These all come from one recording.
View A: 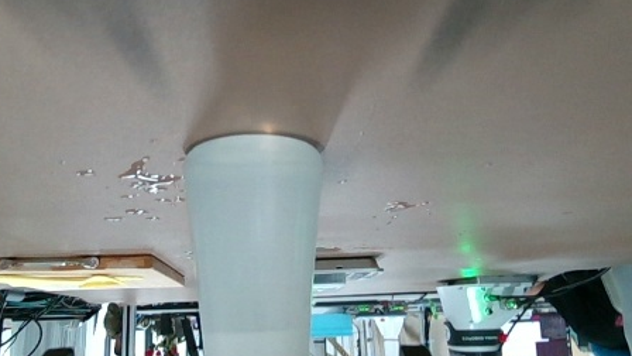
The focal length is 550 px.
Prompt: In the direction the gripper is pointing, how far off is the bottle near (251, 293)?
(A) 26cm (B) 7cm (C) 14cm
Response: B

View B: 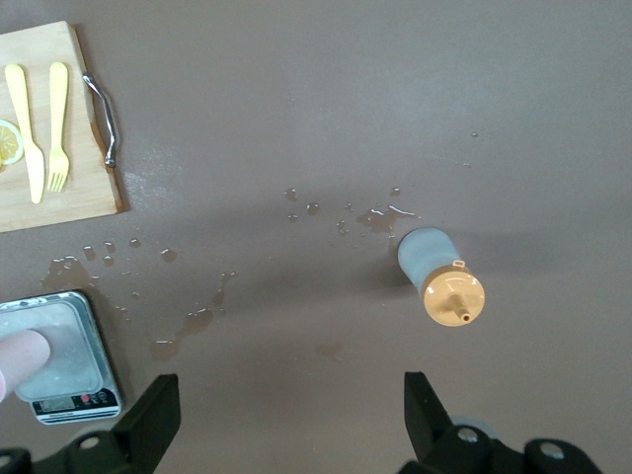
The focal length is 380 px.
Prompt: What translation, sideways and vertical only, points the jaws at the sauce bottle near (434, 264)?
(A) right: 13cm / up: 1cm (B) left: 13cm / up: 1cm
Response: A

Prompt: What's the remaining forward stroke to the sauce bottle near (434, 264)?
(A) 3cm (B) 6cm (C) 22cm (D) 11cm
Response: C

